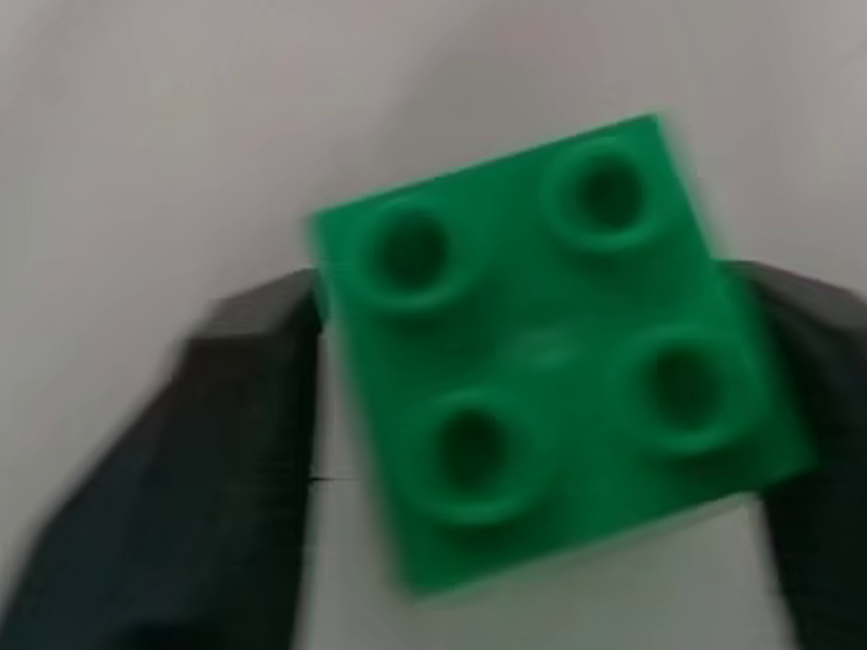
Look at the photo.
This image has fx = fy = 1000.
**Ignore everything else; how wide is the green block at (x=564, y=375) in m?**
0.035 m.

